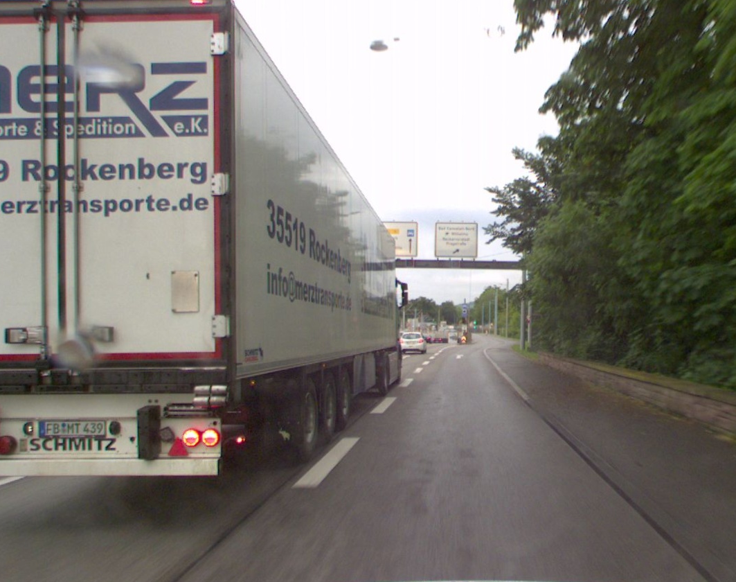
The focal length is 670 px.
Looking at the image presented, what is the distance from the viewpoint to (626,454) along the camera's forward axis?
742 cm

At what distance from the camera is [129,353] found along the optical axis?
4509 mm

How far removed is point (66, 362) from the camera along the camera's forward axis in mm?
4561

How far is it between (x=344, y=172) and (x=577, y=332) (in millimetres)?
14486

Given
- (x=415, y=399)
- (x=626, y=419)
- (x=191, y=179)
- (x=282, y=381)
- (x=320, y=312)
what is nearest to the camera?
(x=191, y=179)

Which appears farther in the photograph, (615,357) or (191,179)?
(615,357)

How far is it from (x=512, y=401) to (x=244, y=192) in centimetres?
1001

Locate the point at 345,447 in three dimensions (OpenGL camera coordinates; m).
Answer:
(-0.27, -2.05, -8.84)

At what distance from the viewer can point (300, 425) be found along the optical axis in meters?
7.69

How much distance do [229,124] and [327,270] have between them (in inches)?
152

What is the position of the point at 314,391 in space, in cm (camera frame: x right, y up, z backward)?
(-64, -125, -845)

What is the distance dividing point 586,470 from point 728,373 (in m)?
5.10

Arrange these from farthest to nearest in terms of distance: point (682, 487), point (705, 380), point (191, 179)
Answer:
point (705, 380)
point (682, 487)
point (191, 179)

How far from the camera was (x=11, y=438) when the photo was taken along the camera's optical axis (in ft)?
15.4

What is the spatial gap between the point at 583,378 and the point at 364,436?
33.1 ft

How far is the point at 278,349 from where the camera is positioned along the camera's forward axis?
20.9 feet

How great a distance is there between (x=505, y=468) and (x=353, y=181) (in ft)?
18.7

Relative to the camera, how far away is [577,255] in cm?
1740

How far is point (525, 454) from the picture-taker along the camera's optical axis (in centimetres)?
797

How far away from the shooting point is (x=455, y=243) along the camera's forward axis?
4160cm

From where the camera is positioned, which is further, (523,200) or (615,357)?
(523,200)

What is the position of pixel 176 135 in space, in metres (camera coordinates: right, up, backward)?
(-1.22, 0.99, -4.62)
